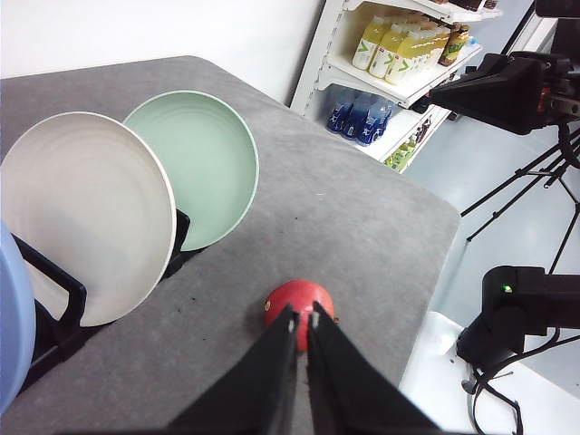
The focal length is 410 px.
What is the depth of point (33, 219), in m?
0.428
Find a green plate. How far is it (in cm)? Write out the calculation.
Position in the image: (202, 142)
Edges: (170, 91), (233, 228)
Span in the image = √((233 − 170)² + (228 − 91)²) = 151 px
Real span ≈ 19.7 cm
Distance = focal length × real span / span in the image = 410 × 19.7 / 151 = 53.5 cm
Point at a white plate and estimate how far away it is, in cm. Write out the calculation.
Position in the image: (87, 194)
Edges: (33, 127), (153, 286)
Span in the image = √((153 − 33)² + (286 − 127)²) = 199 px
Real span ≈ 20.3 cm
Distance = focal length × real span / span in the image = 410 × 20.3 / 199 = 41.8 cm
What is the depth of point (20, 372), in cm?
26.5
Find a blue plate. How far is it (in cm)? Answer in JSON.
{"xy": [16, 298], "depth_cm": 25.6}
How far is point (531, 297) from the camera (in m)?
0.487
